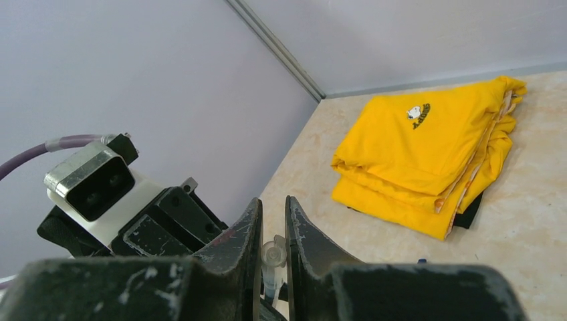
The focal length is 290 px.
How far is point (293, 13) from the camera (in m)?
0.750
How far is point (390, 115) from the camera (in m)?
0.572
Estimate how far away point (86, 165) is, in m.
0.185
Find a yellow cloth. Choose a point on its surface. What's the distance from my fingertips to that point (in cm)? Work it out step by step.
Where the fingertips would meet: pixel (275, 202), depth: about 14.9 cm
Yellow cloth: pixel (424, 148), depth: about 50.1 cm
Forward = object depth - fingertip depth = 50.1 - 14.9 = 35.2 cm
Right of the fingertips: about 24.8 cm
Down from the fingertips: about -4.4 cm
Total distance = sqrt(forward^2 + right^2 + down^2) = sqrt(35.2^2 + 24.8^2 + (-4.4)^2) = 43.3 cm
